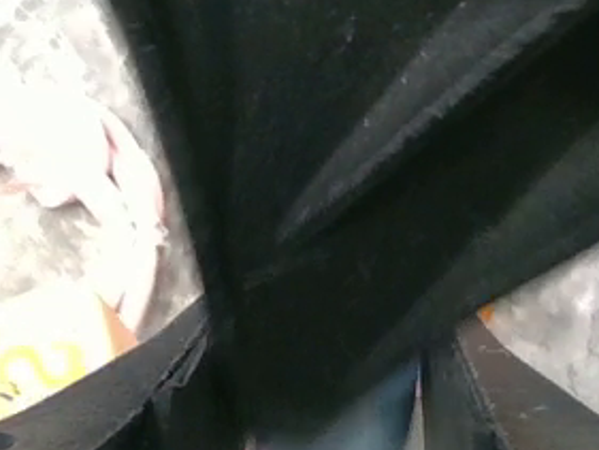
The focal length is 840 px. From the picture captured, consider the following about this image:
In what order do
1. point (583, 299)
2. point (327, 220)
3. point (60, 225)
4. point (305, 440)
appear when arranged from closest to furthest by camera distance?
point (327, 220)
point (305, 440)
point (583, 299)
point (60, 225)

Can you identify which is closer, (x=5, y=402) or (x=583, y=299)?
(x=5, y=402)

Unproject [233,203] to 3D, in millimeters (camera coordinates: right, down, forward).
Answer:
(-7, -2, 97)

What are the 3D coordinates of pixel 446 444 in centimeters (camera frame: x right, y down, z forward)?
(1.8, 2.7, 10.1)

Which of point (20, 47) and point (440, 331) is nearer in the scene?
point (440, 331)

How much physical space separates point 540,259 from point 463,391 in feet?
0.056

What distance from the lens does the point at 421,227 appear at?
0.317 ft

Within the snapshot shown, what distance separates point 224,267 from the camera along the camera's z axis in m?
0.102

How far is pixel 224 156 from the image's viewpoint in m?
0.093

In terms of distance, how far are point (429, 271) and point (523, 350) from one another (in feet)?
0.534

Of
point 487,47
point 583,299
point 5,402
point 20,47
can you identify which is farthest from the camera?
point 20,47

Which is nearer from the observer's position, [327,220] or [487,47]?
[487,47]

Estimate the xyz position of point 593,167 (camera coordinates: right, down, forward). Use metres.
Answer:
(0.031, -0.006, 0.085)

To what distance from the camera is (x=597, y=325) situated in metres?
0.251

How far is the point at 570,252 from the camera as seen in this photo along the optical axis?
9.0 cm

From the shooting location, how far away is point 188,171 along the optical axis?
0.091m

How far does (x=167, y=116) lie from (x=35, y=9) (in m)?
0.298

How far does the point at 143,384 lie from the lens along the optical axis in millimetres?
97

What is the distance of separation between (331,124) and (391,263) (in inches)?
0.80

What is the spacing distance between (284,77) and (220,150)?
0.011 m

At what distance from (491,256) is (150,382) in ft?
0.136

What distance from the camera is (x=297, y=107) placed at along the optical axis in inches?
3.50

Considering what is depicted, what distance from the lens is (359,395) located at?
11.4cm
